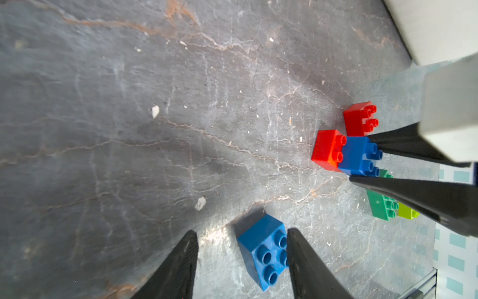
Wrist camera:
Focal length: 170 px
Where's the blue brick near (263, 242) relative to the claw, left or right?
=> Right.
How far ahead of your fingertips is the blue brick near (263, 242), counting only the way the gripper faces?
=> 0.012 m.
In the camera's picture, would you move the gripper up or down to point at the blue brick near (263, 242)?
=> Down.
